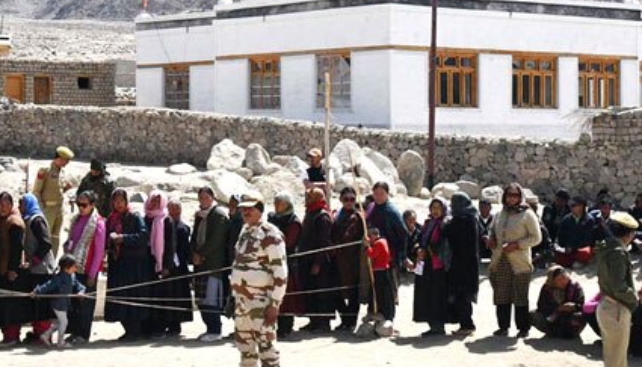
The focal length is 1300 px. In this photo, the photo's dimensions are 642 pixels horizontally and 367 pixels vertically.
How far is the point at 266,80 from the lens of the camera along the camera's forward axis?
3165cm

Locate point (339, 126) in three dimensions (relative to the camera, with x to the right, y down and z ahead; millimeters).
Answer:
(377, -1193, 26911)

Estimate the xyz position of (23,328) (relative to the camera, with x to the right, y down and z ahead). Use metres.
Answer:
(-2.71, 1.32, 11.94)

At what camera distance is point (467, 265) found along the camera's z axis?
11.6 metres

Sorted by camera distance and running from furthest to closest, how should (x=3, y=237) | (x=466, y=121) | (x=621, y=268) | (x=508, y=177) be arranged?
(x=466, y=121)
(x=508, y=177)
(x=3, y=237)
(x=621, y=268)

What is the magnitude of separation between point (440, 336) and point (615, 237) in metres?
3.45

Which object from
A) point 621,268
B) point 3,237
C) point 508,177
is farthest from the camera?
point 508,177

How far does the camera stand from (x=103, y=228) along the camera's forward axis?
1159cm

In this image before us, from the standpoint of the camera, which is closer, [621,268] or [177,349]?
[621,268]

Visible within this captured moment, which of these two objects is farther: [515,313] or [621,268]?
[515,313]

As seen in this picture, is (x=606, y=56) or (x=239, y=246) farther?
(x=606, y=56)

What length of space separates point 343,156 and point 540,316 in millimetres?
11366

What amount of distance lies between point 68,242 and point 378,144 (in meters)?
14.1

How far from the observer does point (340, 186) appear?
20.9 metres

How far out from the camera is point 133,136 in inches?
1157

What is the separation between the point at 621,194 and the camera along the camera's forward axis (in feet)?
72.7

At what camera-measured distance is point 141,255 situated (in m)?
11.7

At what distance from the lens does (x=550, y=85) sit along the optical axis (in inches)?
1186

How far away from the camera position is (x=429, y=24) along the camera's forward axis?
28159 millimetres

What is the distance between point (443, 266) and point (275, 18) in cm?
2006

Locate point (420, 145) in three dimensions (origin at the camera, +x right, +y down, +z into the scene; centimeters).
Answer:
(190, -72, 2464)

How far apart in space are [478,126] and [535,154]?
5.54 meters

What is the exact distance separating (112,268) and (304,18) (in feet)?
62.0
